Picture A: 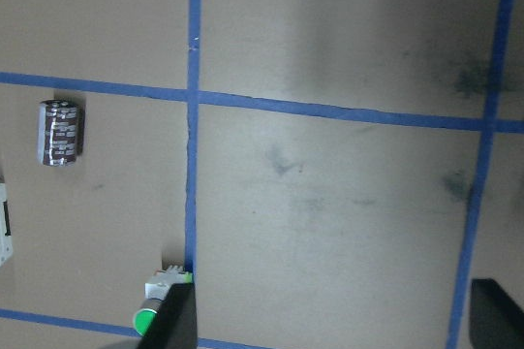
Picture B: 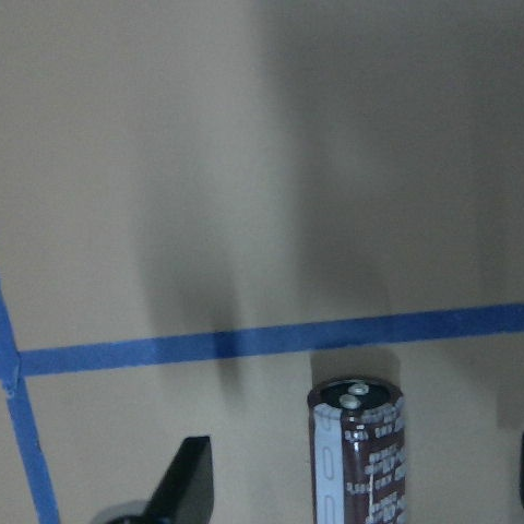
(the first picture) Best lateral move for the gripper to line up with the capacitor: left.
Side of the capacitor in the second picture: right.
